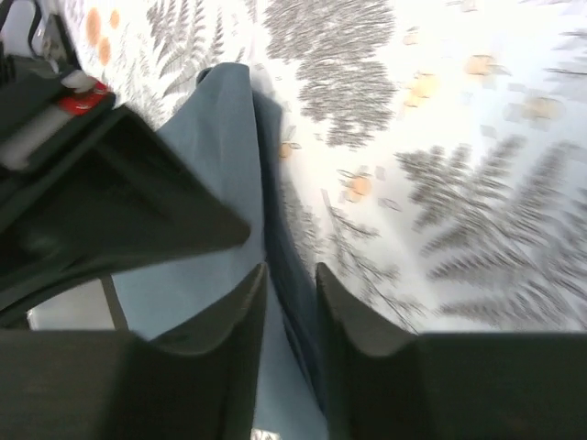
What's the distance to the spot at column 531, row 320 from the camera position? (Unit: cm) 15.4
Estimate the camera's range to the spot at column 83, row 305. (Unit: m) 0.528
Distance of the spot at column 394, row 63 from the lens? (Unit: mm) 181
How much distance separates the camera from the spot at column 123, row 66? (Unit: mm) 366
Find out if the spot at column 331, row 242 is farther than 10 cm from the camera yes
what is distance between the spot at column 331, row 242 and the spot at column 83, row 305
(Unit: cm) 46.8
